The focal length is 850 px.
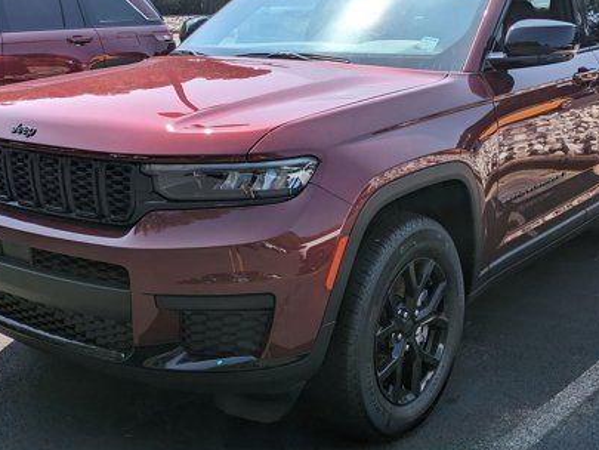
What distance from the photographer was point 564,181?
4072mm

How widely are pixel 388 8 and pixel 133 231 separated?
5.99ft

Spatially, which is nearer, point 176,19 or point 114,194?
point 114,194

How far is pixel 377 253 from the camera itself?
112 inches

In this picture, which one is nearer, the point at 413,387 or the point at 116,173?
the point at 116,173

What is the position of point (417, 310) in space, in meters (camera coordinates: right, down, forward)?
(0.44, 0.32, 3.18)

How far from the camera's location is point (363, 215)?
8.93ft

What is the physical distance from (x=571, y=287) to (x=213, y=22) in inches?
98.9

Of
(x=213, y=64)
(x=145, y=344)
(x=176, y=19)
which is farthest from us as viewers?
(x=176, y=19)

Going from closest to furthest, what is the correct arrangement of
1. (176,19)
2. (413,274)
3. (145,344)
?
(145,344), (413,274), (176,19)

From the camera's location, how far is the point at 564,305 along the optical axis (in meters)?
4.58

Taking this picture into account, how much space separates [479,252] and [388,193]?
786mm

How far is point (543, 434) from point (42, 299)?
189 cm

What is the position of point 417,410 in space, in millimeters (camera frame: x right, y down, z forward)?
(441, 690, 3189)

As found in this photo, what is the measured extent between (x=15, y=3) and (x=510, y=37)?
18.7 ft

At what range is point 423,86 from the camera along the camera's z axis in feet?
10.5

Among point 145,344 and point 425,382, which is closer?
point 145,344

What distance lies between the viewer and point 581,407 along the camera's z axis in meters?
3.42

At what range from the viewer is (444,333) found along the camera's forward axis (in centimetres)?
332

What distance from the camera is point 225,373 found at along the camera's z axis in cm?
259

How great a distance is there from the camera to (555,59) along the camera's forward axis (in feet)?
12.6

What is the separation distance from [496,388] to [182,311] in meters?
1.63

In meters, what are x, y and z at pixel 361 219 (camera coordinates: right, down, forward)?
(0.20, -0.02, 2.72)
